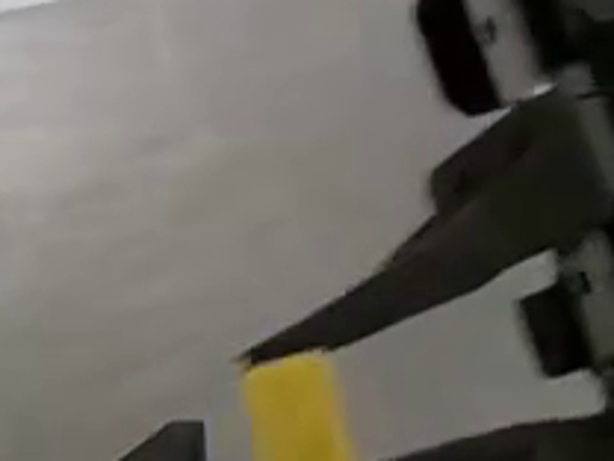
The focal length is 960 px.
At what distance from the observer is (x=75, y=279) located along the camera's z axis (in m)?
0.275

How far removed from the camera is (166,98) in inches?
12.56

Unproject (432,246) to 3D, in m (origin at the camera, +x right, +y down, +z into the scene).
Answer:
(0.025, 0.003, 0.195)

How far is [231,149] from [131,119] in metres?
0.045

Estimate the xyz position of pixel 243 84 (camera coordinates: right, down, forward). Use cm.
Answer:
(-2.4, -5.3, 35.2)

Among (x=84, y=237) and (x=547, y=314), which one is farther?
(x=84, y=237)

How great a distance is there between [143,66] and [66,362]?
104 millimetres

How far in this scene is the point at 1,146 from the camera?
0.869ft

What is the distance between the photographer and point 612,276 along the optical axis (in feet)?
0.690

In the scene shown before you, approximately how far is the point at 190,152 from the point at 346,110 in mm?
97

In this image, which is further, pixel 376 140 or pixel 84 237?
pixel 376 140

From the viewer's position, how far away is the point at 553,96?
197 mm

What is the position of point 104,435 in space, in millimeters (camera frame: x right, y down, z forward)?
(-59, 59, 271)

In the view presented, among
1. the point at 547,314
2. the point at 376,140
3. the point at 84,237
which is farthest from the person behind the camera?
the point at 376,140

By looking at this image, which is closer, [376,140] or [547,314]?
[547,314]

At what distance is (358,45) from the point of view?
0.415 metres

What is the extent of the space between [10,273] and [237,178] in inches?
4.03

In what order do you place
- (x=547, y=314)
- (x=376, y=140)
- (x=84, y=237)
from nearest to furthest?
(x=547, y=314) < (x=84, y=237) < (x=376, y=140)

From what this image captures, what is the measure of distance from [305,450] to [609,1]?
11.1 cm

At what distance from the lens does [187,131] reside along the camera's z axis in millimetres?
324

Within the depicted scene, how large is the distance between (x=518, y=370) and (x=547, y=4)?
0.926 ft

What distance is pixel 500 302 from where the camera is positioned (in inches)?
18.40

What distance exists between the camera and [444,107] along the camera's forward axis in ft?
1.510
